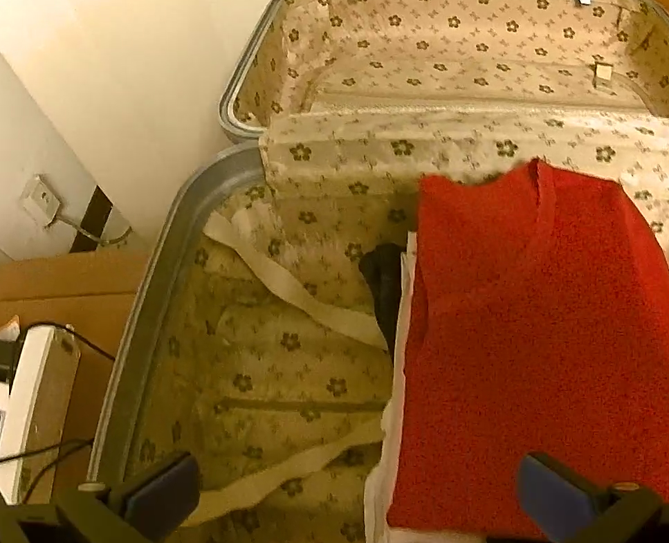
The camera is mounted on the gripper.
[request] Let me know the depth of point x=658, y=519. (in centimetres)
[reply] About 7.5 cm
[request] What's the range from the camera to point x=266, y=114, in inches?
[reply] About 21.1 in
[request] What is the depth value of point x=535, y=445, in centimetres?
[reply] About 23.5 cm
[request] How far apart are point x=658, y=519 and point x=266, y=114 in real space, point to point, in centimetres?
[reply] About 52.8 cm
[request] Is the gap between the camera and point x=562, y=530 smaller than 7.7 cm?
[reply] No
